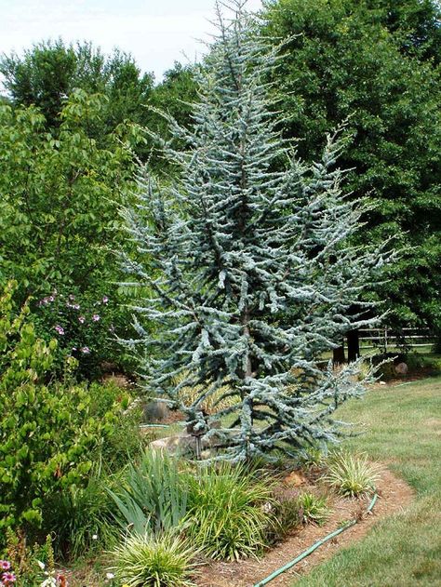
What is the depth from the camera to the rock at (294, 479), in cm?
638.7
